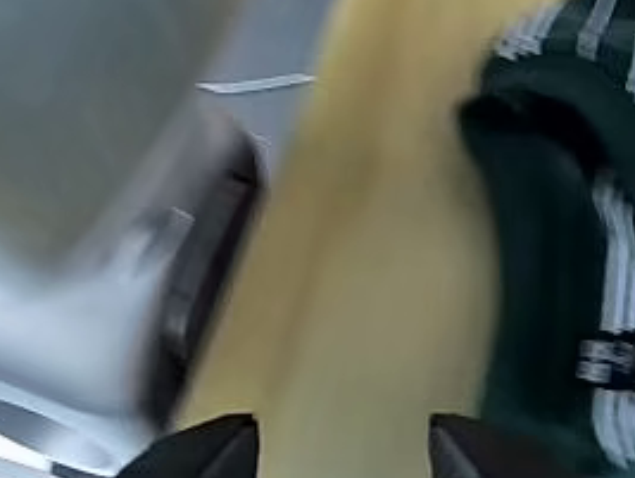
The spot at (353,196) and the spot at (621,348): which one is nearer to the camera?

Of the spot at (353,196) and the spot at (621,348), the one in front from the camera's view is the spot at (621,348).

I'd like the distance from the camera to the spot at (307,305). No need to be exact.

The estimated depth of the spot at (307,305) from the camera is 19 cm.

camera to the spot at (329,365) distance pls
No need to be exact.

The distance from the camera to the spot at (329,365) is 18 cm.

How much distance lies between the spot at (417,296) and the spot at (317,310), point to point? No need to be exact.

The straight-line distance between the spot at (417,296) and the spot at (317,310) is 3 cm.

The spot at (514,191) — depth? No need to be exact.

The camera sees the spot at (514,191) at a depth of 20 cm.

